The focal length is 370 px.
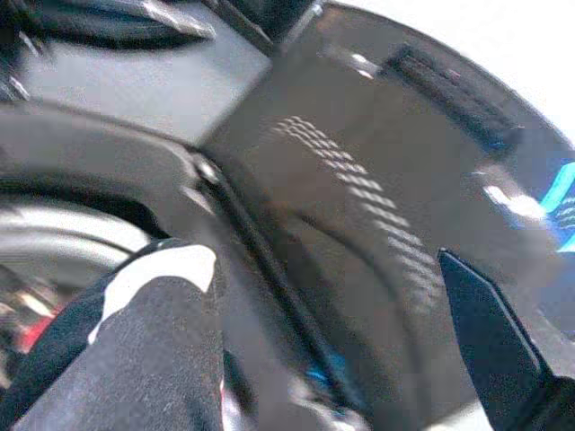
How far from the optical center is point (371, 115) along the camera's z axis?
39.3 cm

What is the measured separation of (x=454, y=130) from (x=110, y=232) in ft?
1.345

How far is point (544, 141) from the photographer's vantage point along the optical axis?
302 mm

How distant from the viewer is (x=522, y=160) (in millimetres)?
307

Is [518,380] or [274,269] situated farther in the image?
[274,269]

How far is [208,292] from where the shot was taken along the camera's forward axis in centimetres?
8.1

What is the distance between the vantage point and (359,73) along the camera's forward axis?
1.365 feet

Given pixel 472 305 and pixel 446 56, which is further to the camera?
pixel 446 56

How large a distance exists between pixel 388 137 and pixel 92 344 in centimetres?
35.4

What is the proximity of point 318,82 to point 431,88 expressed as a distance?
0.446 ft

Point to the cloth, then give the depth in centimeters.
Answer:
(153, 345), 6.4 centimeters

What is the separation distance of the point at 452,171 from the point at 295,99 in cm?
20.6

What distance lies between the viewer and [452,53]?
35.9cm

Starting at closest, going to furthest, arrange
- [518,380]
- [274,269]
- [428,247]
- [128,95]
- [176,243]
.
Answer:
[518,380], [176,243], [428,247], [274,269], [128,95]

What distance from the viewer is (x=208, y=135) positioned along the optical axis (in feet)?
1.705

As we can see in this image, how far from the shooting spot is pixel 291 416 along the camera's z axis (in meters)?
0.336

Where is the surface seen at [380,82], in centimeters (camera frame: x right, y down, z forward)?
(10.1, -13.7, 39.7)

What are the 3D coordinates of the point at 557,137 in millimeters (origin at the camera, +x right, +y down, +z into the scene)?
(221, -57, 298)
